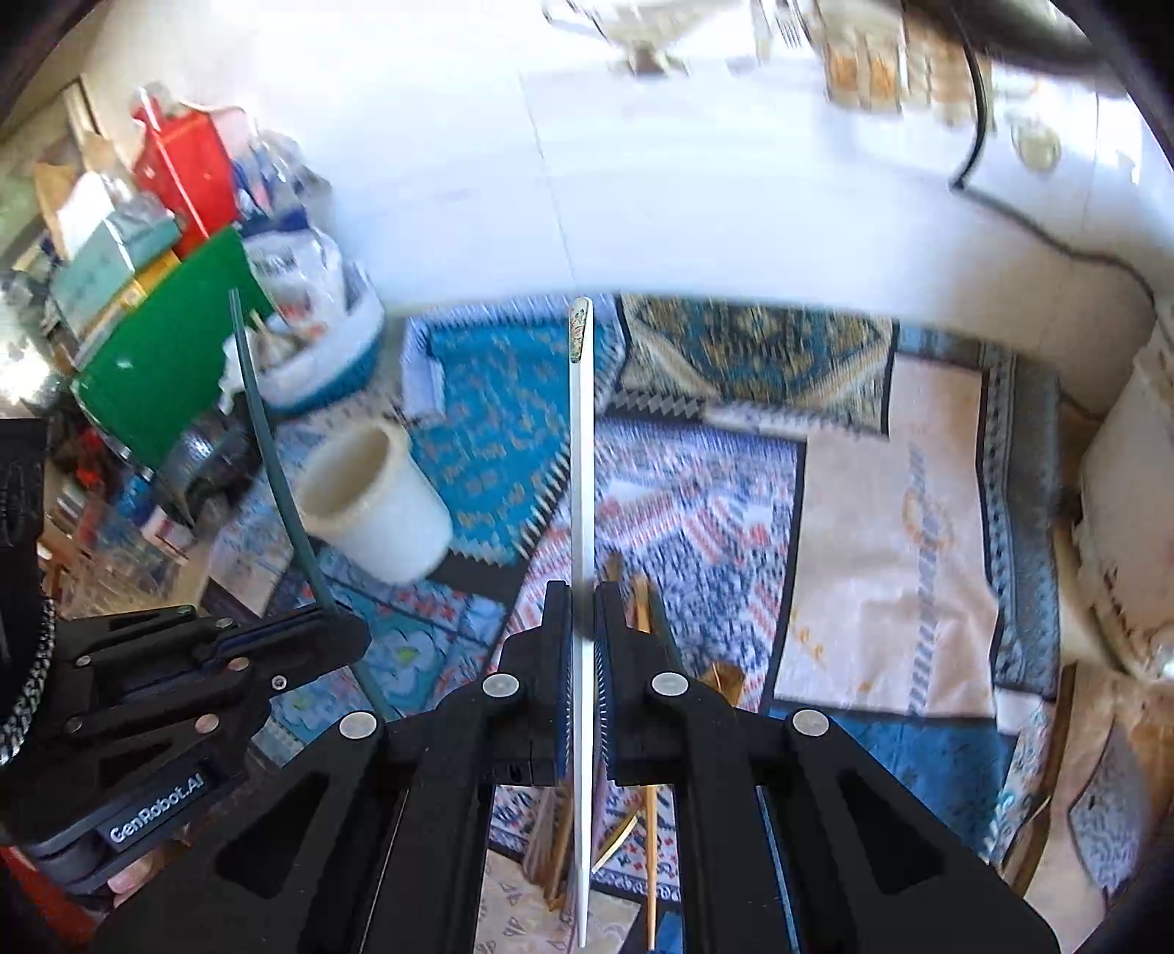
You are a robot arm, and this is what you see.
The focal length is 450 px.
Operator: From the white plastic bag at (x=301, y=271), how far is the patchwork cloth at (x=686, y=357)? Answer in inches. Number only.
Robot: 14.8
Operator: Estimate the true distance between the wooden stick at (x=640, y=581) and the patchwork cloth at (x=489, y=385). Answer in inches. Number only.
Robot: 9.9
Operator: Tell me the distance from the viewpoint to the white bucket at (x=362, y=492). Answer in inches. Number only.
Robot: 12.1
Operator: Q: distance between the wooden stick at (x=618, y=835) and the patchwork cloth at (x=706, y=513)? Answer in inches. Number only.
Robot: 8.5
